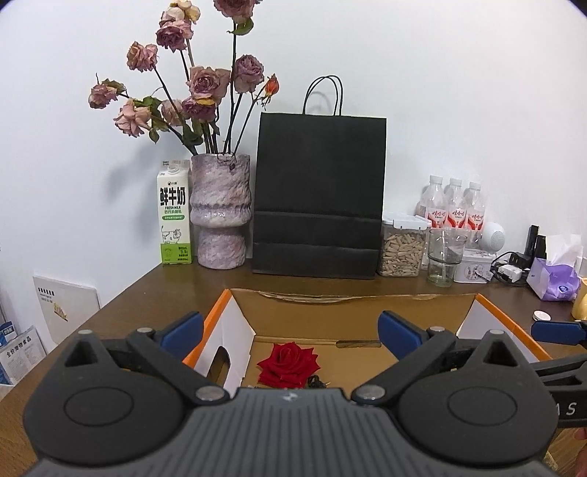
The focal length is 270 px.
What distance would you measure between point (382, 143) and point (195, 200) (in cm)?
38.7

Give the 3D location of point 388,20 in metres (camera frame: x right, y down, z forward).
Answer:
(0.249, -0.575, 0.491)

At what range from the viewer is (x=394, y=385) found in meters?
0.063

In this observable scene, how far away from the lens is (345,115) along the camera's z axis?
0.575 m

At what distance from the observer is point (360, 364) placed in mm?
290

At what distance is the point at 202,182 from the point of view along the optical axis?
514mm

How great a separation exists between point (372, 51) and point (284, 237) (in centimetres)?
50.2

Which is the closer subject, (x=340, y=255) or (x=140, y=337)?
(x=140, y=337)

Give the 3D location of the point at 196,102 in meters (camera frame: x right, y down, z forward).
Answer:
(-0.157, -0.237, 0.392)

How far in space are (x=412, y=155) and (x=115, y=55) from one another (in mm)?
890

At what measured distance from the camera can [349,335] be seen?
326mm

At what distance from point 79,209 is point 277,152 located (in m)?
0.668

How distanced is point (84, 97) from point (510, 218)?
133.9 cm

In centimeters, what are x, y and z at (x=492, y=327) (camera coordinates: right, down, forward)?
(24.5, 10.0, 25.6)

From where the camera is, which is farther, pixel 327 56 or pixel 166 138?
pixel 166 138

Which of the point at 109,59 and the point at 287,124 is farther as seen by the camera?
the point at 109,59

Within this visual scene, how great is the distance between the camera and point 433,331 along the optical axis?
9.6cm

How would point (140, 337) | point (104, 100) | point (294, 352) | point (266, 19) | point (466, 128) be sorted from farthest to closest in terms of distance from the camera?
point (466, 128)
point (266, 19)
point (104, 100)
point (294, 352)
point (140, 337)

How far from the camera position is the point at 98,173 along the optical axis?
25.24 inches

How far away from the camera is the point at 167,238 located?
0.569 meters

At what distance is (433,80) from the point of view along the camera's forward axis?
529 mm

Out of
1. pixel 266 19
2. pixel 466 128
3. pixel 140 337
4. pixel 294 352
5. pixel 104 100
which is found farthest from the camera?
pixel 466 128

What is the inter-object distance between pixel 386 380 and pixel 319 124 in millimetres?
509
